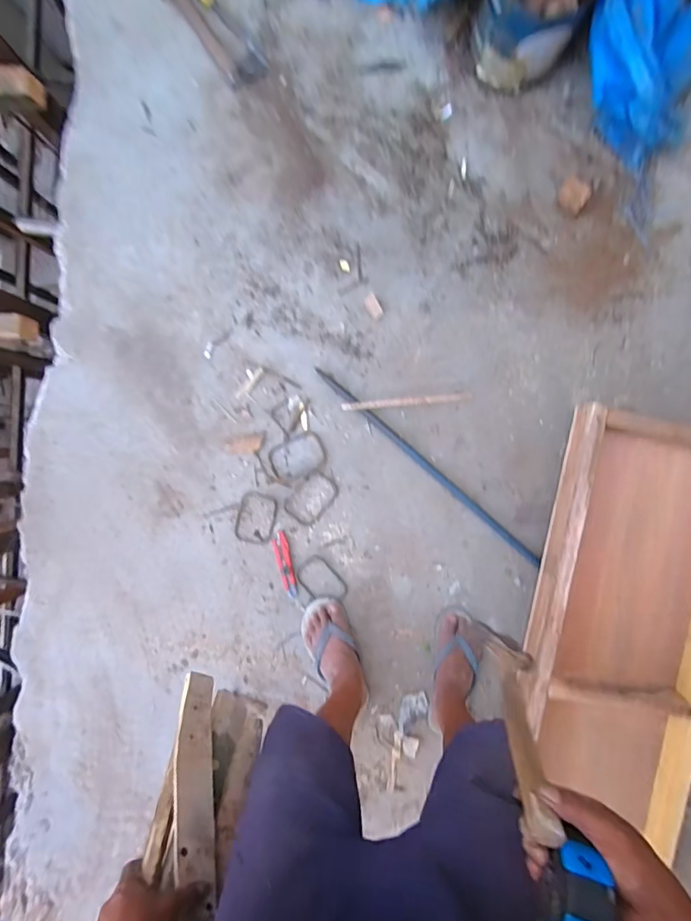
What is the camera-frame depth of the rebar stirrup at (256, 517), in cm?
113.3
